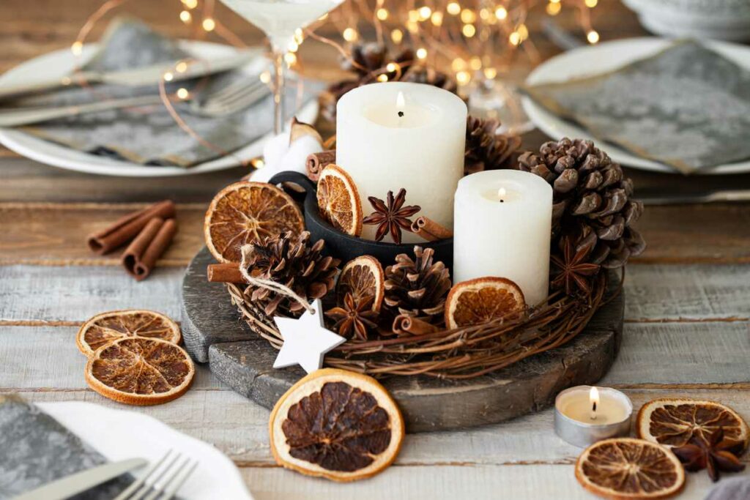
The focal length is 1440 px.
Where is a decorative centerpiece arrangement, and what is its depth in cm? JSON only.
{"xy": [409, 269], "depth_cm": 77.9}
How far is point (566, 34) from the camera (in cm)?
125.3
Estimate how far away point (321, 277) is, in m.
0.802
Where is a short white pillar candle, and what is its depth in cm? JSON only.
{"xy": [402, 146], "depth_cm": 78.9}
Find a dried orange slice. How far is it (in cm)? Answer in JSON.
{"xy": [336, 427], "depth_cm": 74.2}
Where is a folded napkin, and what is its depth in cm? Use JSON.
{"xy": [153, 121], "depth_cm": 106.2}
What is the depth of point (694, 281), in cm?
91.0
